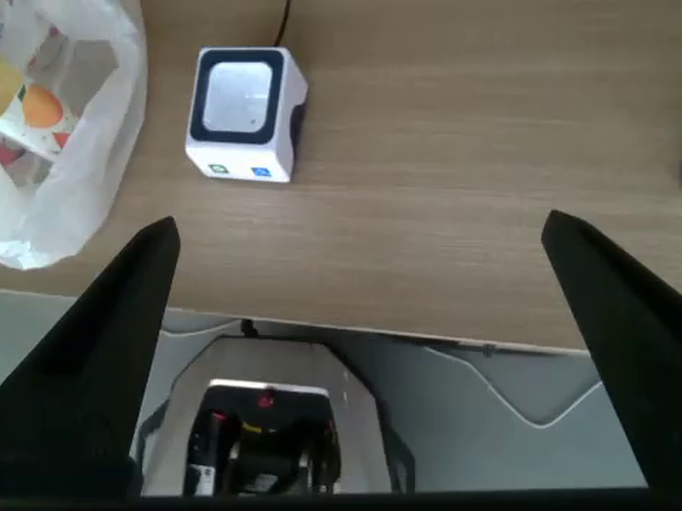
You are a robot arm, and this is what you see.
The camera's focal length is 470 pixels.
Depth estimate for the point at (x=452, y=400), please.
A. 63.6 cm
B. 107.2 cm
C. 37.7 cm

B

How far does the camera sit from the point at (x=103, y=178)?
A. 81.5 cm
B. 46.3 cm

B

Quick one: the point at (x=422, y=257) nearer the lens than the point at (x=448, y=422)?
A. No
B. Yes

B

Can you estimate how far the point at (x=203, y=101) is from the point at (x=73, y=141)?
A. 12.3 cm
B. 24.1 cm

A

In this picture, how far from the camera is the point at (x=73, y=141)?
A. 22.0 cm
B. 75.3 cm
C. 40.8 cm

C

